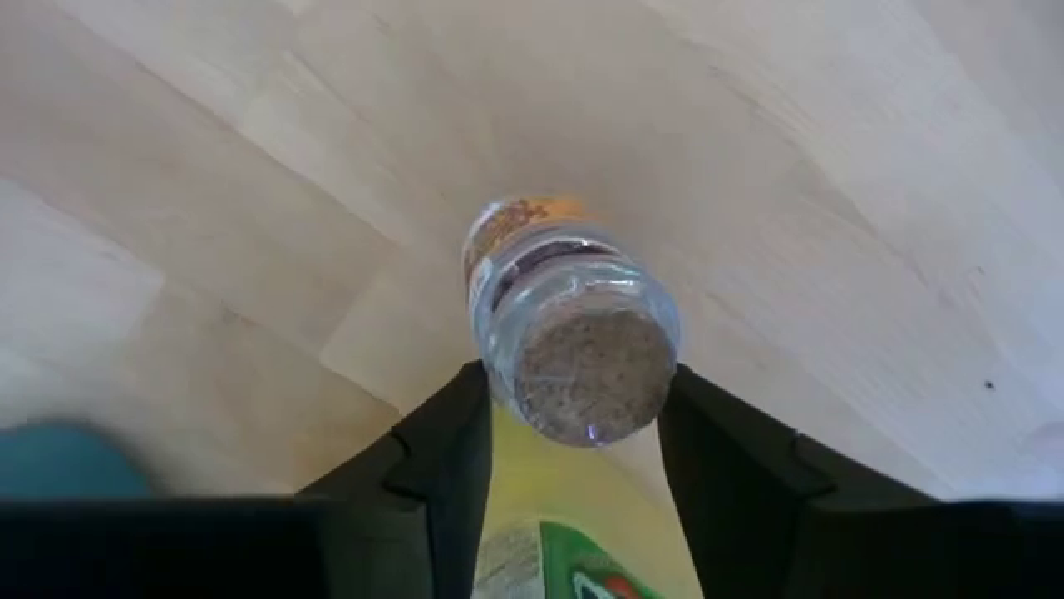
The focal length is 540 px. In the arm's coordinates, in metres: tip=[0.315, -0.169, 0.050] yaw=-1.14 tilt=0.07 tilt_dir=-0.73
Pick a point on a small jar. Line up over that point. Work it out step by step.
Small jar: at (574, 316)
Spot straight below the gripper: (581, 389)
Offset right in the image ≈ -0.004 m
Offset up in the image ≈ 0.020 m
Image right, in the arm's axes = (cos(yaw), sin(yaw)) = (cos(-1.14), sin(-1.14)) = (0.418, -0.909)
Image up, in the arm's axes = (-sin(yaw), cos(yaw)) = (0.909, 0.418)
Move = offset right × image right + offset up × image up = -0.004 × (0.418, -0.909) + 0.020 × (0.909, 0.418) = (0.017, 0.012) m
Goal = tip + move = (0.315, -0.169) + (0.017, 0.012) = (0.332, -0.157) m
Distance to move = √(0.017² + 0.012²) = 0.021 m
Already lined up (within 0.02 m)? 0.021 ≥ 0.02, so no
